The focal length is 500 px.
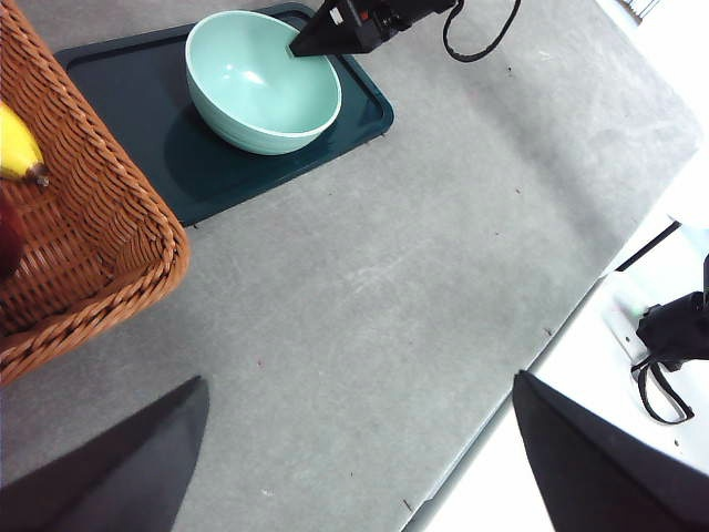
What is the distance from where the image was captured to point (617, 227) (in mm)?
600

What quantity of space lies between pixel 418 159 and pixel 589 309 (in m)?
0.232

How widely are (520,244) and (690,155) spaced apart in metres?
0.446

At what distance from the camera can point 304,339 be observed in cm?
36.7

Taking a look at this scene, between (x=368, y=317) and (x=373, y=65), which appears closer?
(x=368, y=317)

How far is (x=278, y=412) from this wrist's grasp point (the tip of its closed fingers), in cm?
23.2

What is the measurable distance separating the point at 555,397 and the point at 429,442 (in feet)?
0.953

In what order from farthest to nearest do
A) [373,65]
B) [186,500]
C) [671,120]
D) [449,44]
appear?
1. [671,120]
2. [449,44]
3. [373,65]
4. [186,500]

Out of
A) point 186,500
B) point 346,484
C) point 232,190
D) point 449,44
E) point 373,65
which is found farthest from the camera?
point 449,44

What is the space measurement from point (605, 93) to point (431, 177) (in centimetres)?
39.8

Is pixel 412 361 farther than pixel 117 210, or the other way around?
pixel 412 361

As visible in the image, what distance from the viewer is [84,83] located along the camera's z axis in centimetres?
37.2

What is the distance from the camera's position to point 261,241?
38.6cm

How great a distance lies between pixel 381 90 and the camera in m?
0.521

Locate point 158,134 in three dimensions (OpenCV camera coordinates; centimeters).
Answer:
(-15.4, -10.0, 38.2)

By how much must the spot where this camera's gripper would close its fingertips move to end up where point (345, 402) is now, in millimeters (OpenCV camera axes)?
(-14, 68, 237)

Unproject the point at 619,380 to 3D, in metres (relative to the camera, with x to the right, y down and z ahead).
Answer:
(0.248, 0.110, 0.487)

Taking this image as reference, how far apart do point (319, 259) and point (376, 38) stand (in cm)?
18.0

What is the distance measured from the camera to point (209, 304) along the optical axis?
0.348 meters

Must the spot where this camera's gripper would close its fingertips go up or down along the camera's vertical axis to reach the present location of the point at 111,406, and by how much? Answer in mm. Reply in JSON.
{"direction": "down", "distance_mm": 53}

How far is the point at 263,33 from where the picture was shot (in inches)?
16.47

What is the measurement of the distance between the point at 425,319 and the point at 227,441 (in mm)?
185

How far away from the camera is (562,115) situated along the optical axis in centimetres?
65.1

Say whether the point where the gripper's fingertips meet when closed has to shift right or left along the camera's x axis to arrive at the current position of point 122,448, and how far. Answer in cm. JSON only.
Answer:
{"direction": "left", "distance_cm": 4.3}

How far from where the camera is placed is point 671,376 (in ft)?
1.708

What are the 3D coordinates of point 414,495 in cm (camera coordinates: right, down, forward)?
(3.6, 16.1, 35.4)
